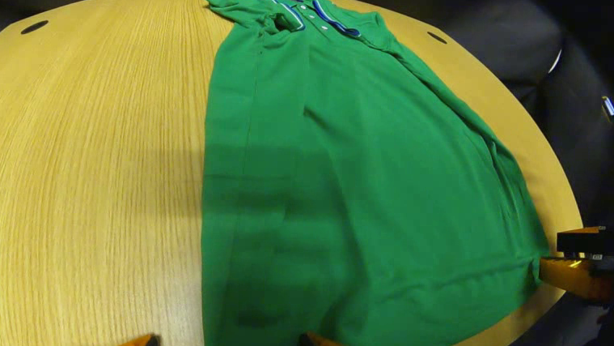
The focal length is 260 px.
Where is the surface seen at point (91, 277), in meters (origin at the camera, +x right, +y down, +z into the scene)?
(-0.113, 0.060, 0.092)

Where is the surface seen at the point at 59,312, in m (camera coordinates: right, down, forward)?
(-0.133, 0.082, 0.072)

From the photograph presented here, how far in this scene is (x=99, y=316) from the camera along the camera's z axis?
0.270ft

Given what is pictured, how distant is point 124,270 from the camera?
0.10 m

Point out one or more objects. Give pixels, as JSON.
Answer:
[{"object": "table", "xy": [45, 186]}]

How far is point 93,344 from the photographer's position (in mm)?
71

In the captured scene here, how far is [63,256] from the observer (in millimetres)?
89

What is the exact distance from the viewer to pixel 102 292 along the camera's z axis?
90 millimetres

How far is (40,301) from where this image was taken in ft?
0.22

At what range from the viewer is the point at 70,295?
3.17 inches

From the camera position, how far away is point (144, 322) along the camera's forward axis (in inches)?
3.60
